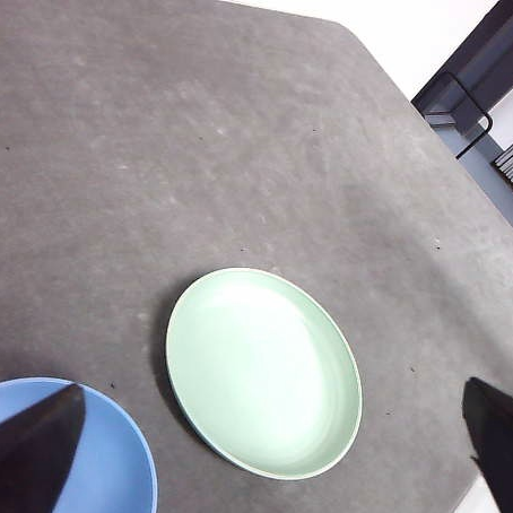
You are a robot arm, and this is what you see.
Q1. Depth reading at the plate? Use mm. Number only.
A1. 470

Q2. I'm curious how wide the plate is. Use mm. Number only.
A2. 197

